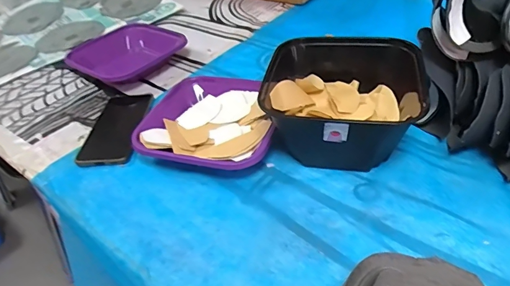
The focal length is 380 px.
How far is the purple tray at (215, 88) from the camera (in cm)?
53.9
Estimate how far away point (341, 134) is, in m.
0.425
